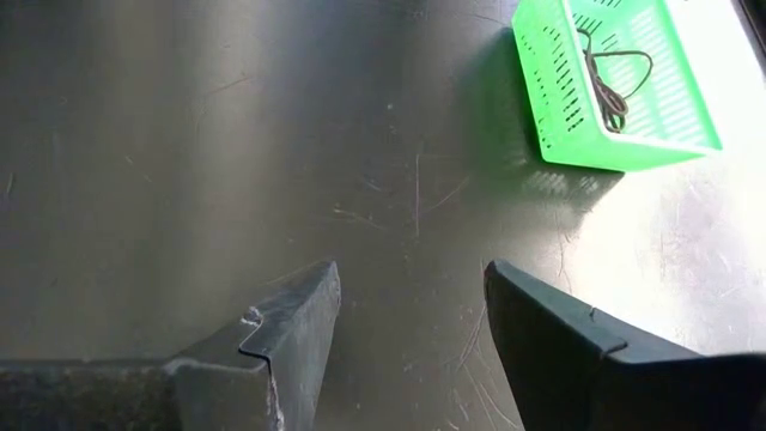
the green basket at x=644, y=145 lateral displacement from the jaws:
Right: 0.141 metres
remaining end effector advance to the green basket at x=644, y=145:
0.129 metres
